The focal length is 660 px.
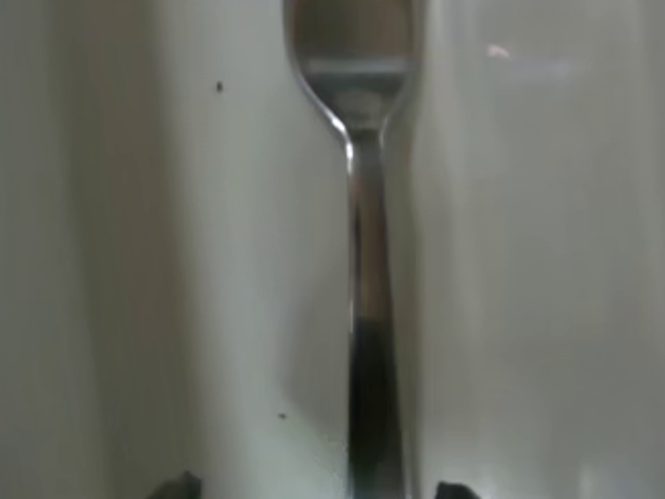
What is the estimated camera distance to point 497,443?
0.456 ft

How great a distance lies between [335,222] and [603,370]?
6.5 cm

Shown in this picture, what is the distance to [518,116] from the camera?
0.139 metres

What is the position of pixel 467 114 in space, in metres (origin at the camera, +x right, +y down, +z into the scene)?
(0.028, -0.028, 0.140)

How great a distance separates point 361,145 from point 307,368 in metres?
0.047

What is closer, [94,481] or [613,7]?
[94,481]

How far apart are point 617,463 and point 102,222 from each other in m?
0.117

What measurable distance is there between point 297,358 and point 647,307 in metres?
0.076

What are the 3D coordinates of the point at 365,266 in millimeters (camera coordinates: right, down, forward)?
(7, 4, 136)

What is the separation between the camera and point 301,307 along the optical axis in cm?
13.1

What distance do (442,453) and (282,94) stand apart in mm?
81

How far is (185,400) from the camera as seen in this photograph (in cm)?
12.6

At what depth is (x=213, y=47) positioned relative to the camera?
0.131 m

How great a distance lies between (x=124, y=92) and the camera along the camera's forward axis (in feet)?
0.418

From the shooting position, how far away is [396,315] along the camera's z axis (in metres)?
0.136

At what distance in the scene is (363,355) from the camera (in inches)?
5.23

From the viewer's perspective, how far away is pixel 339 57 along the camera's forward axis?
0.447ft

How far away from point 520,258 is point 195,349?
6.9cm

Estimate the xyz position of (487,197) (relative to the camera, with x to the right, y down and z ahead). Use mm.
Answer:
(32, -11, 140)
